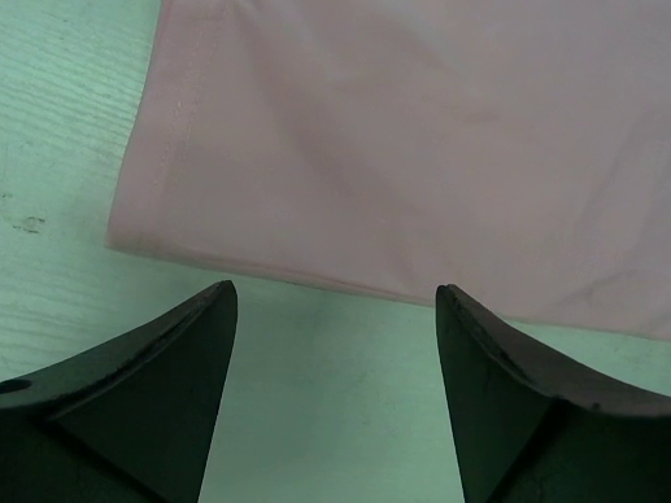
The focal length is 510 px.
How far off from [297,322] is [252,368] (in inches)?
1.03

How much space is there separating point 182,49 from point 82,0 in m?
0.04

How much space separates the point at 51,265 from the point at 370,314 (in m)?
0.13

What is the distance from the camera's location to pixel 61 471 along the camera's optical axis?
0.209ft

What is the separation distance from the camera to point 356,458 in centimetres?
23.2

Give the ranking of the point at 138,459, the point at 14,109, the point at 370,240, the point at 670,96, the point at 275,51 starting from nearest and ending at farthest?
the point at 138,459 < the point at 14,109 < the point at 275,51 < the point at 370,240 < the point at 670,96

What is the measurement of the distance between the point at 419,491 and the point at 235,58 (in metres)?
0.21

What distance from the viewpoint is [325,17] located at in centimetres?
20.8

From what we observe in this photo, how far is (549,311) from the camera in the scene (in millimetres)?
259

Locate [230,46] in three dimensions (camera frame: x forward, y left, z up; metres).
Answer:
(0.196, 0.041, 0.080)

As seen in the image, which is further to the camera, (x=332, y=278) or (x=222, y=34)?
(x=332, y=278)

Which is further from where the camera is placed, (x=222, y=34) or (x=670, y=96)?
(x=670, y=96)

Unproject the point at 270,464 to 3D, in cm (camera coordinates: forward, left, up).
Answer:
(21.9, 2.7, -9.0)

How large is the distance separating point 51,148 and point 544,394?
0.586 ft

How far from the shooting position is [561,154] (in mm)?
253

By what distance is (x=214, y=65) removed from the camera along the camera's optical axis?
195 mm

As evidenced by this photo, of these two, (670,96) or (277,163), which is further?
(670,96)

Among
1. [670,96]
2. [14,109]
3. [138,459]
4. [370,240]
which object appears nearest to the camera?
[138,459]

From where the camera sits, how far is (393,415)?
0.24 m

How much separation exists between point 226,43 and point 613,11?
0.20m

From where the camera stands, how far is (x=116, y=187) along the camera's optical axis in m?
0.19

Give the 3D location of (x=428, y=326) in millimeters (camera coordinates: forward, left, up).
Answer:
(238, -44, -35)

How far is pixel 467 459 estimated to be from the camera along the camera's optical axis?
4.31 inches
